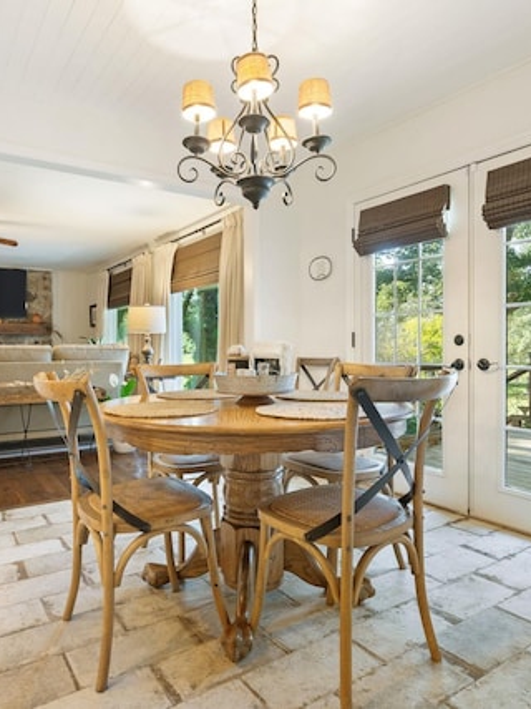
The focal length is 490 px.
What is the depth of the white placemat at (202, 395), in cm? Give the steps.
Opposite edges: (157, 395), (236, 395)
True size ≈ 35.5 cm
Size in the image = 236 - 157 = 79 px
Depth = focal length * true size / size in the image = 490 * 35.5 / 79 = 220.2 cm
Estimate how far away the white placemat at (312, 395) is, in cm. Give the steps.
Opposite edges: (278, 395), (348, 395)
True size ≈ 30.2 cm
Size in the image = 348 - 278 = 70 px
Depth = focal length * true size / size in the image = 490 * 30.2 / 70 = 211.4 cm
